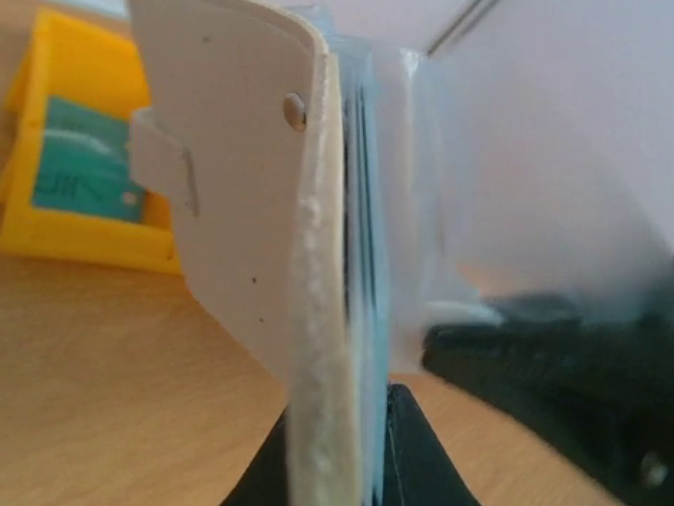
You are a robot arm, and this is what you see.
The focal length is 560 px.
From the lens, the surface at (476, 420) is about 565 millimeters away.
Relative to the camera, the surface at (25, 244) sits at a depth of 335 millimeters.
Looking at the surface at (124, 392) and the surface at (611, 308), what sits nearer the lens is the surface at (611, 308).
